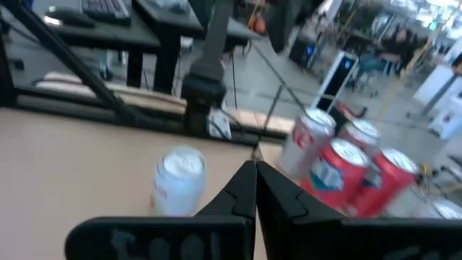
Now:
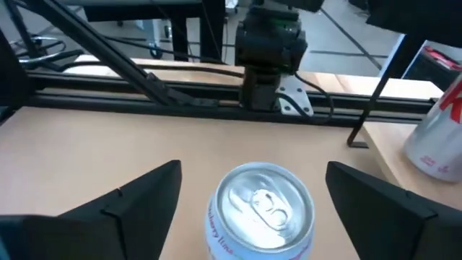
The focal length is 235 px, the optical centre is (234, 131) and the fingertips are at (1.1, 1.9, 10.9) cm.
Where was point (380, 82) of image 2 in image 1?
[267, 118]
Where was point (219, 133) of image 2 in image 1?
[164, 143]
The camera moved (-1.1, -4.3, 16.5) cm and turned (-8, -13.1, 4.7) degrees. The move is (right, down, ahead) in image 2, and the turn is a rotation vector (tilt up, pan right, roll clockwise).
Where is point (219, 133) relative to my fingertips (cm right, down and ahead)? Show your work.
Same point in image 1: (164, 143)
Lens distortion: small, but the parallax is too slight for a reliable depth
Depth ≈ 35.5 cm
Right of the camera = (x − centre x) × depth ÷ focal length = (219 − 234) × 35.5 ÷ 235 = -2.3 cm
Down from the camera = (y − centre y) × depth ÷ focal length = (133 − 131) × 35.5 ÷ 235 = 0.3 cm
From the fingertips = (right, down, depth) − fingertips = (-2.3, 0.3, 35.5) − (1.1, 1.9, 10.9) = (-3.4, -1.6, 24.6) cm
Between the fingers? no
